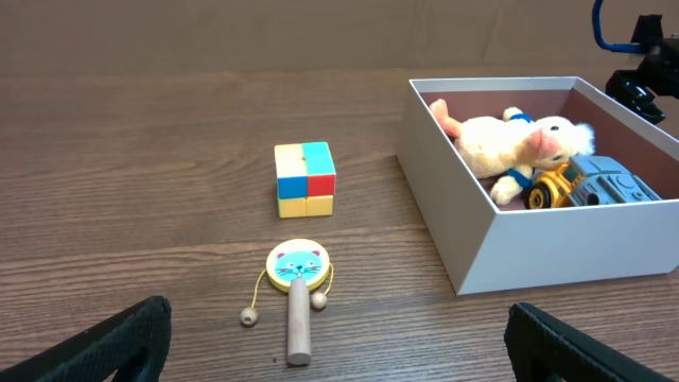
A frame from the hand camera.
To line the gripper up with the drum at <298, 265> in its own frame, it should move 3.2 cm left and 9.7 cm down.
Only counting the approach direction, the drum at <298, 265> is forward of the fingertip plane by 14.5 cm.
